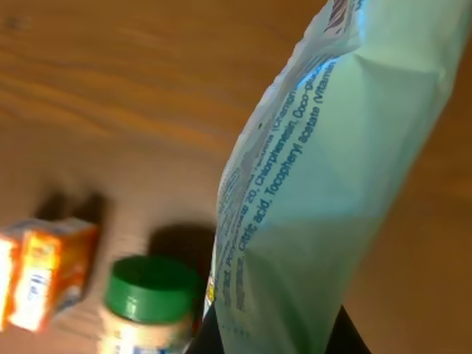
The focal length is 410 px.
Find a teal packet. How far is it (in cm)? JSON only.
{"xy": [345, 113], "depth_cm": 6.8}
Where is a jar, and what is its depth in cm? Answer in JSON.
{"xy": [144, 311], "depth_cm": 27.2}
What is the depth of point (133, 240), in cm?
33.9
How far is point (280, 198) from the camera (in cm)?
6.7
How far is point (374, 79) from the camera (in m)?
0.068
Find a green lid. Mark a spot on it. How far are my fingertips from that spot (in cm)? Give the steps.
Where the fingertips would meet: pixel (267, 309), depth ≈ 9.5 cm
Green lid: pixel (153, 283), depth ≈ 28.4 cm
Ahead = object depth − fingertip depth = 28.4 − 9.5 = 18.9 cm
Right of the fingertips ≈ -8.0 cm
Down from the fingertips ≈ 5.1 cm
Total distance = √(ahead² + right² + down²) = √(18.9² + (-8.0)² + 5.1²) = 21.1 cm
